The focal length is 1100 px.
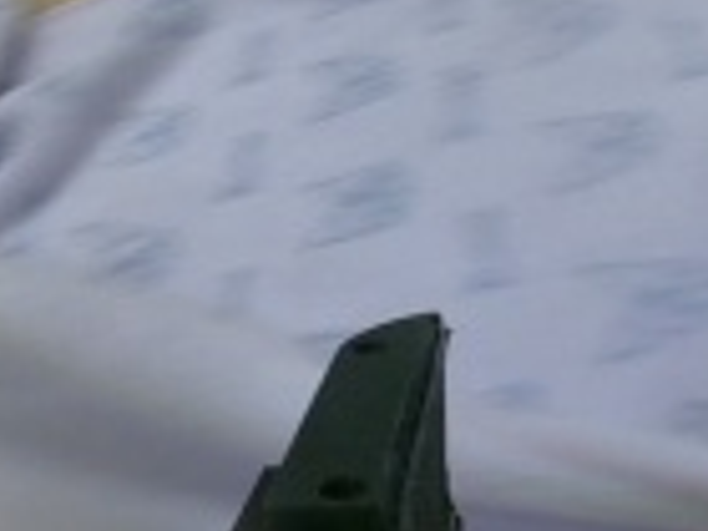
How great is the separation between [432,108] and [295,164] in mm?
40

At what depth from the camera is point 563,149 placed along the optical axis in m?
0.27

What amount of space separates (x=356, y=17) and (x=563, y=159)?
105mm

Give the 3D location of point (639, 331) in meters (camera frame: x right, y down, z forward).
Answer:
(0.061, 0.014, 0.226)

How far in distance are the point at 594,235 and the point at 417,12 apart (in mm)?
118

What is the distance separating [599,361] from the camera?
22.5cm

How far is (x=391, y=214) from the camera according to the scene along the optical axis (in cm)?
28.1

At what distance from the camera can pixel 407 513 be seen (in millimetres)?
75

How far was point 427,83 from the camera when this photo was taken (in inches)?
12.36

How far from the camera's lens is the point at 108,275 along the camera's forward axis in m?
0.30

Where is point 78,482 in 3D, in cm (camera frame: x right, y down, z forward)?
(-5.7, 4.6, 24.3)

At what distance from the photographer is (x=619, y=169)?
0.26m

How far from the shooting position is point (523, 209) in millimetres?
266

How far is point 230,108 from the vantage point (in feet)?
1.11

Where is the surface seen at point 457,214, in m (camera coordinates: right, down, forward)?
(0.026, -0.012, 0.272)
